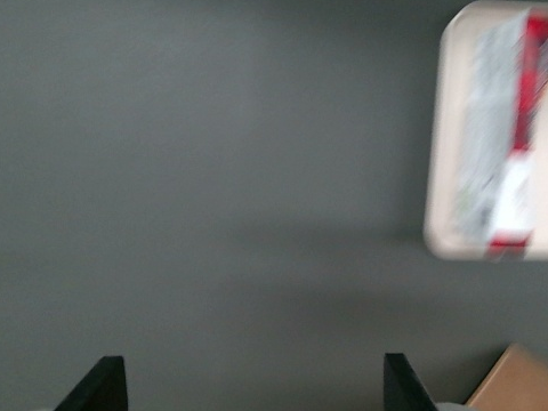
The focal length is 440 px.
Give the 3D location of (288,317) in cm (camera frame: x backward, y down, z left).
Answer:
(-51.4, 13.1, -1.7)

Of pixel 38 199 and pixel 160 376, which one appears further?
pixel 160 376

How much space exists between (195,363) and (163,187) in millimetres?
211

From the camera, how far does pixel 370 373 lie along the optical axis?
53.0cm

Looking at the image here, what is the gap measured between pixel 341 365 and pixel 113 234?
0.307 metres

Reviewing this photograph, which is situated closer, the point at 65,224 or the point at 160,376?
the point at 65,224

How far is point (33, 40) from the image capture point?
45.1 centimetres

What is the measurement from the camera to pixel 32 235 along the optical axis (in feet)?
1.593

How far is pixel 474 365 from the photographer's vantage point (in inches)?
21.02

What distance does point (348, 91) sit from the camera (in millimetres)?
472

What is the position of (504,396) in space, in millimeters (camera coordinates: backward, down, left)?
(-489, 217, -261)

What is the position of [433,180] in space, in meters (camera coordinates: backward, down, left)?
(-0.492, -0.027, -0.178)

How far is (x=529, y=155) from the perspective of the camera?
1.285ft

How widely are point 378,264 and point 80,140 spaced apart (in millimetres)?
353

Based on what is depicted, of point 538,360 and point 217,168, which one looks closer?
point 217,168

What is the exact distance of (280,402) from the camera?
1.745 ft

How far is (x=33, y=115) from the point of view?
0.463 metres

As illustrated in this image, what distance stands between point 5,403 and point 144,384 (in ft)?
0.538

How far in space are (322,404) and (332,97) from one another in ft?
1.196

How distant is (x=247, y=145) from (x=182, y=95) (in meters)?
0.085

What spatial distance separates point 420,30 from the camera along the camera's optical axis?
463 millimetres
